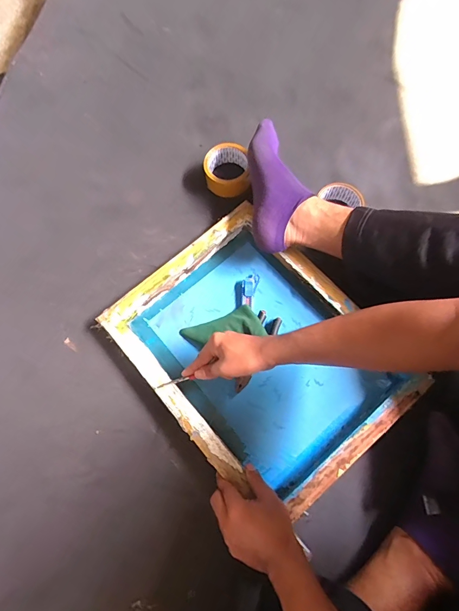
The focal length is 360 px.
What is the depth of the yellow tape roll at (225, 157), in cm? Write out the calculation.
Edges: (226, 142), (226, 198)
Actual span ≈ 10.9 cm
Apparent span = 198 − 142 = 56 px
Depth = focal length × actual span / apparent span = 360 × 10.9 / 56 = 70.1 cm
